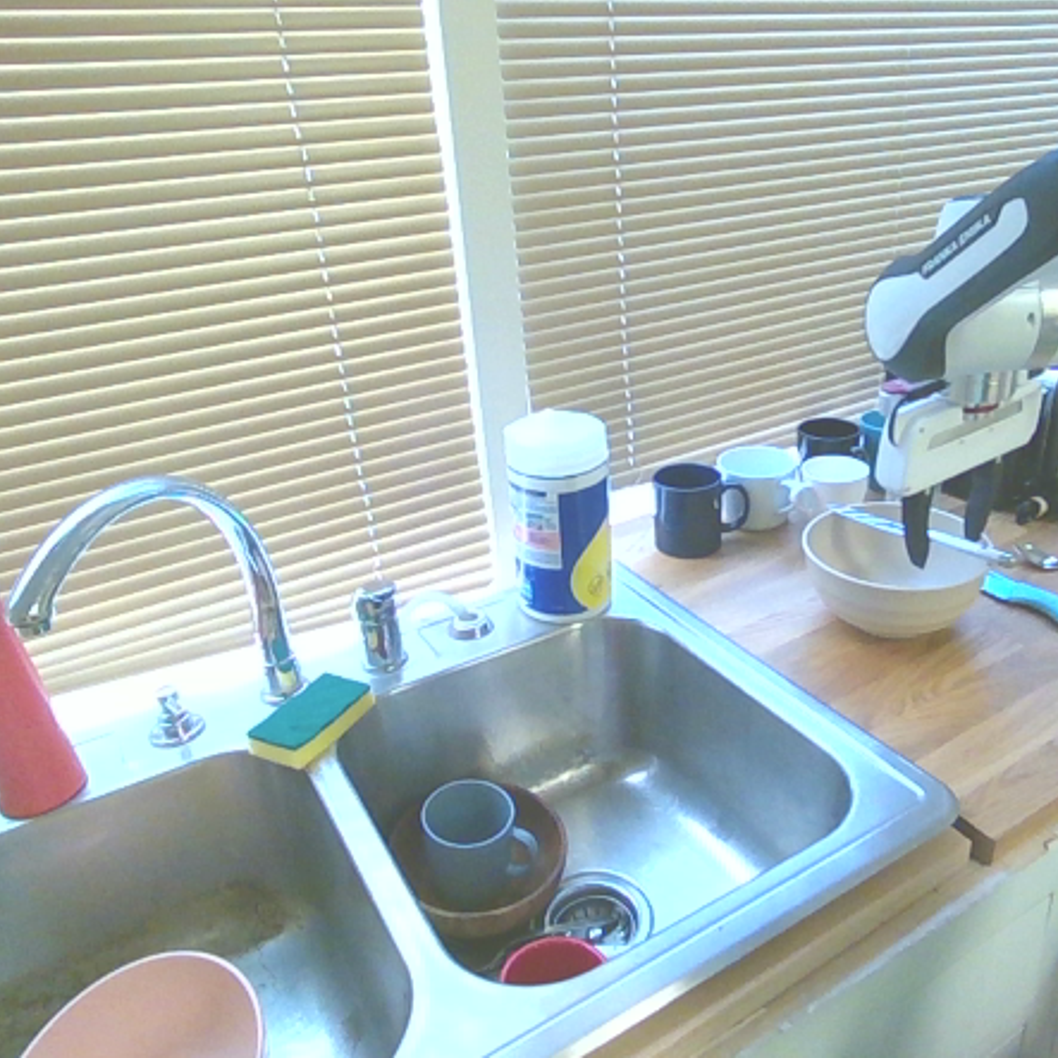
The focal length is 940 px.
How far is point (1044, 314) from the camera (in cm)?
70.5
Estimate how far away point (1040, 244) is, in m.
0.567
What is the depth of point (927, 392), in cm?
83.7
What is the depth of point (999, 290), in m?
0.618
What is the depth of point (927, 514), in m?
0.890
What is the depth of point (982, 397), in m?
0.831
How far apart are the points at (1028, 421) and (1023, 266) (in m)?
0.375
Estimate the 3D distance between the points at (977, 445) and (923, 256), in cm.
27.3
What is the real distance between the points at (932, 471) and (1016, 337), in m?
0.178
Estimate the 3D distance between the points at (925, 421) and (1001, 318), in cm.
14.3
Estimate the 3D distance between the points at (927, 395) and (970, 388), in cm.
3.6
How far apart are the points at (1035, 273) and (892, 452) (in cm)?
26.8
